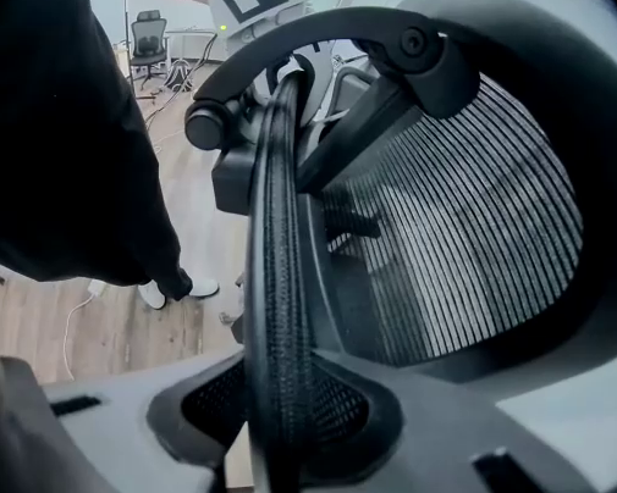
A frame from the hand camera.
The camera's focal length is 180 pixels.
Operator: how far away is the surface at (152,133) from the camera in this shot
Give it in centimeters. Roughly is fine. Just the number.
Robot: 123
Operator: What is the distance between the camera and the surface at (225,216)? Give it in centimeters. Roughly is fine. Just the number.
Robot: 116
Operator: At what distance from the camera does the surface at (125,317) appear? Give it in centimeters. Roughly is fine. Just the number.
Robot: 68
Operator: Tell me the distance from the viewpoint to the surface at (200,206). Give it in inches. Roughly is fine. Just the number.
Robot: 44
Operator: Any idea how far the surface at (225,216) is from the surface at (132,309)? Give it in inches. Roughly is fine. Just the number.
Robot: 32
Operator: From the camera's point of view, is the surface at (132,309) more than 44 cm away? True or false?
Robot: True
